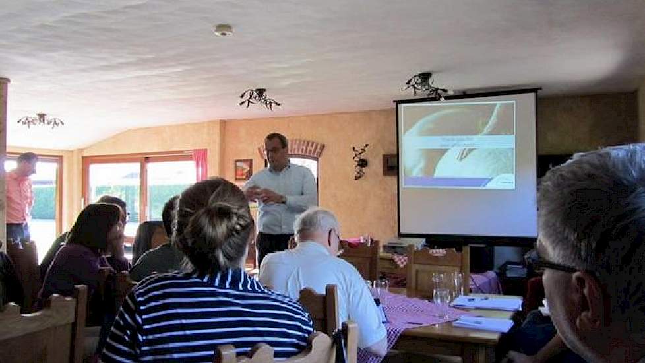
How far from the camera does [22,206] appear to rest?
7.28 meters

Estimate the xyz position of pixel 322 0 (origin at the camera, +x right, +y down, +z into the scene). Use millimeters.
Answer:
(2, -1119, 3336)

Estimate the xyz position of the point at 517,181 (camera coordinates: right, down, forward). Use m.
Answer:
(2.10, 0.00, 5.79)

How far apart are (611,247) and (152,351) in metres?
1.08

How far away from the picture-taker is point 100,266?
2809 millimetres

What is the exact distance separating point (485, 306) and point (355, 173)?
4817 millimetres

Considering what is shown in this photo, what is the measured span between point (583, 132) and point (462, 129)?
1.48 metres

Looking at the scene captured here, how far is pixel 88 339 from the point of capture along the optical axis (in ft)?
9.06

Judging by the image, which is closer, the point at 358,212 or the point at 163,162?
the point at 358,212

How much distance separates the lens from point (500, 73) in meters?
5.35

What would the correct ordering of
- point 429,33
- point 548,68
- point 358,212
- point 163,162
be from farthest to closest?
point 163,162, point 358,212, point 548,68, point 429,33

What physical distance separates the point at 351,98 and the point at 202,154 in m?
3.08

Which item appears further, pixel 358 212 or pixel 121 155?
pixel 121 155

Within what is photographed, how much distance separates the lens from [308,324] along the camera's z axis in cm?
149

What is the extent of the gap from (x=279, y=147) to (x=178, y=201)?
8.91 feet

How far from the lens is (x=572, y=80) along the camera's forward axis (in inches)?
221

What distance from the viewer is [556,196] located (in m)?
0.71

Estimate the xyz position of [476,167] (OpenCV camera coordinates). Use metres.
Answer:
(1.72, -0.16, 6.02)

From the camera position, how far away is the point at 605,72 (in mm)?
5238

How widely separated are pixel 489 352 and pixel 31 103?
670cm

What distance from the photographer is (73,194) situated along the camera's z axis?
33.4ft

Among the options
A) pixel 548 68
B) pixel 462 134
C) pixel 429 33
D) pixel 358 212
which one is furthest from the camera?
pixel 358 212

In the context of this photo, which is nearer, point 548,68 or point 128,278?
point 128,278
